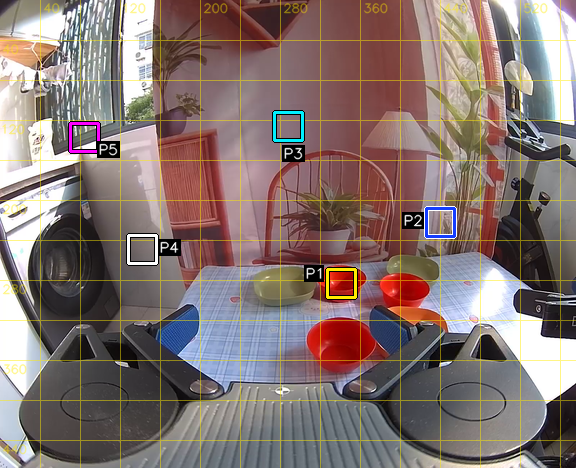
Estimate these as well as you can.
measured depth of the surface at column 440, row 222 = 79.3 cm
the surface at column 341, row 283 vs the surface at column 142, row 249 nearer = The surface at column 341, row 283
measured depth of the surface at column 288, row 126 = 67.9 cm
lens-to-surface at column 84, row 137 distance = 105.4 cm
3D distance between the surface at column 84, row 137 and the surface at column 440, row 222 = 166.5 cm
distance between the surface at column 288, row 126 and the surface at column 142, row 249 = 96.1 cm
